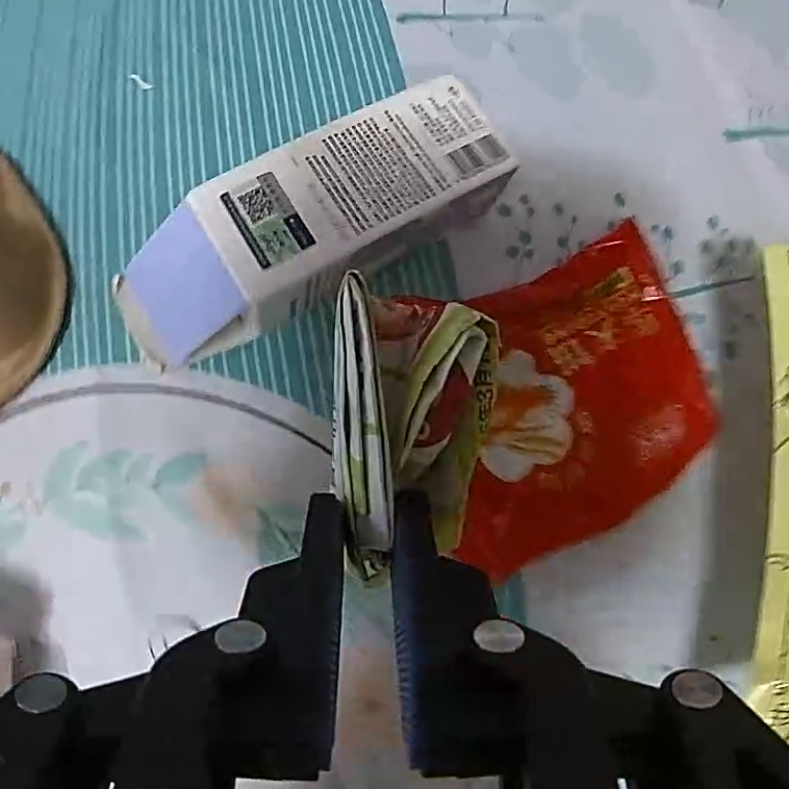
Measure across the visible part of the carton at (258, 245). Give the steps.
Actual size ~ 10.9 cm
Opposite edges: (124, 322), (486, 115)
Apparent size = sqrt((486 - 124)**2 + (322 - 115)**2) = 417 px
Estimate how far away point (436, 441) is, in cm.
12.0
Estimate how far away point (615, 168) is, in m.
0.194
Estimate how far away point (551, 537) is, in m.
0.161
